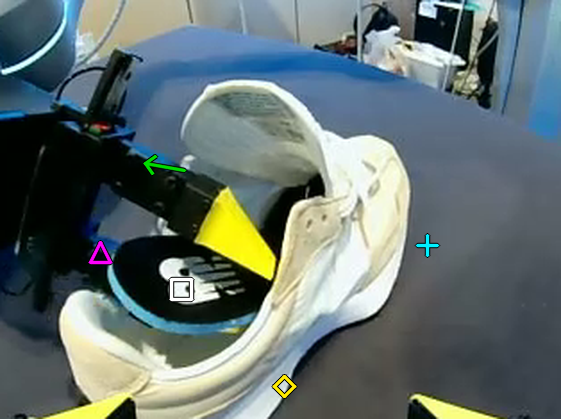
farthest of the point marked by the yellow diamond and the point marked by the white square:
the point marked by the yellow diamond
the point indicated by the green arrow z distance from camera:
6 inches
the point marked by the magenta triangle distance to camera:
6 inches
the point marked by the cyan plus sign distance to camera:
12 inches
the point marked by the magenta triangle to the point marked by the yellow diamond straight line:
5 inches
